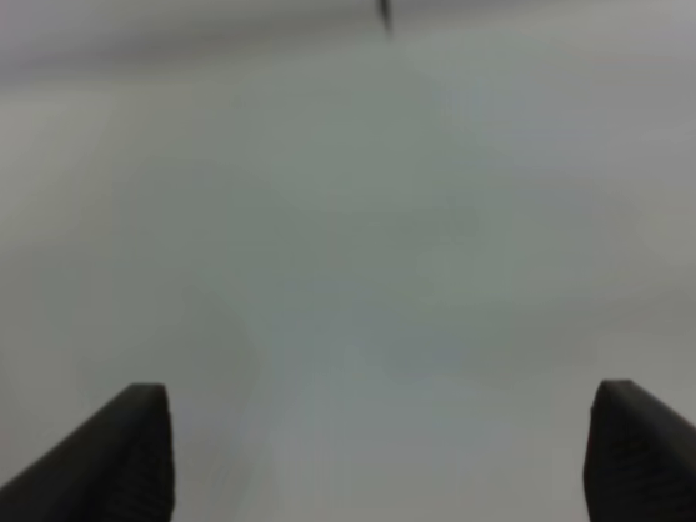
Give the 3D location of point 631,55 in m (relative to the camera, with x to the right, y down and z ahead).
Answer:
(0.127, -0.092, 0.342)

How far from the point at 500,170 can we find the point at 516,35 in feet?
0.219

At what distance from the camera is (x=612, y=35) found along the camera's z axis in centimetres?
34.6

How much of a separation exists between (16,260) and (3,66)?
0.104m

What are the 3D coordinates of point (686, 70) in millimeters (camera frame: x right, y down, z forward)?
(149, -84, 336)

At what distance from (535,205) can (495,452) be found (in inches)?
4.22

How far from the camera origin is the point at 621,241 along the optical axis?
323 millimetres

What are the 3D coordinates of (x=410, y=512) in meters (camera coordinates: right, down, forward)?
(0.024, 0.098, 0.301)

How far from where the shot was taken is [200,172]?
1.195ft

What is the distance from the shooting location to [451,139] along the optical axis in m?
0.347

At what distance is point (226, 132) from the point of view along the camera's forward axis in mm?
368

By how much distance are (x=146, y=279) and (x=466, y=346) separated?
0.149m

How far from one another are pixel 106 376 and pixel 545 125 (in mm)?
225

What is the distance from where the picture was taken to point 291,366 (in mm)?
330

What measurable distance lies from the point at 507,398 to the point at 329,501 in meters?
0.083

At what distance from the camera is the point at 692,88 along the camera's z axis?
1.093 ft

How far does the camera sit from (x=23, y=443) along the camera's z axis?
33.0cm

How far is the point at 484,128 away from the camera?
0.346 m
